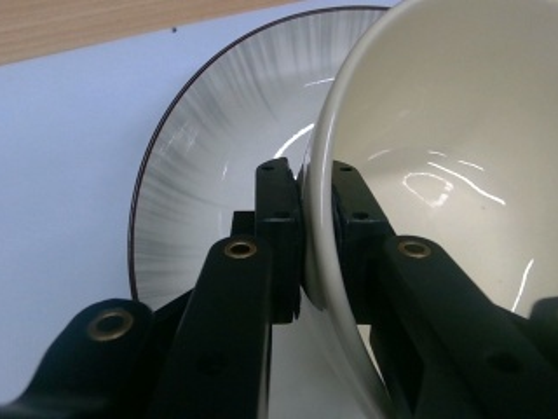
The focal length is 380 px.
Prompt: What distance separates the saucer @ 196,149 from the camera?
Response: 136mm

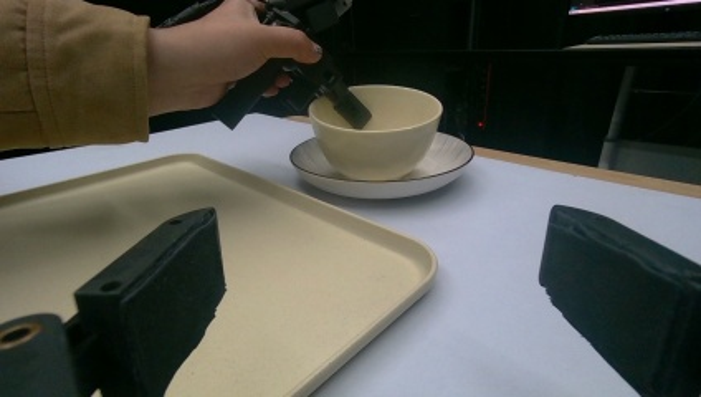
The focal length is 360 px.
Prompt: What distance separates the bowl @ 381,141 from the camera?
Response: 302mm

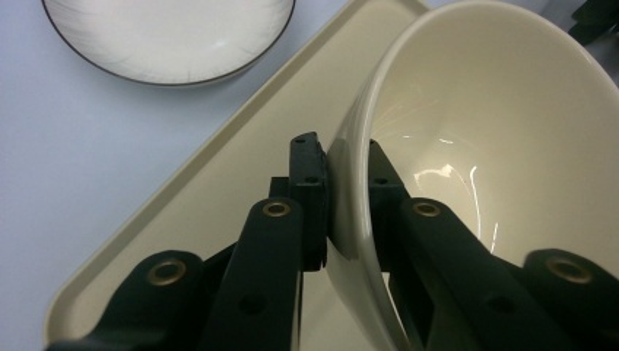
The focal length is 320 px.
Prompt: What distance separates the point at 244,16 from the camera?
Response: 259mm

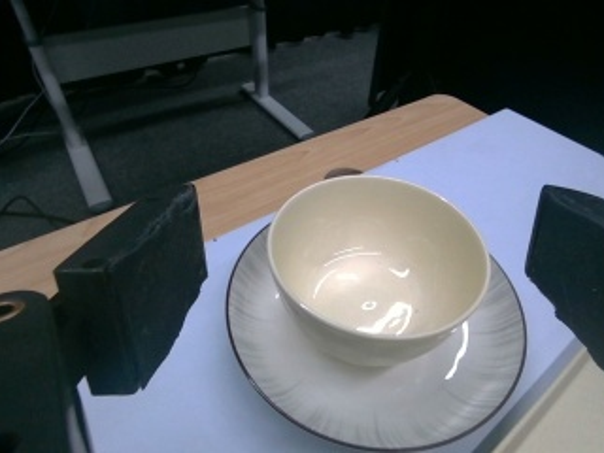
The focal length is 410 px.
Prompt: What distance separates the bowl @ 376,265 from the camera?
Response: 283mm

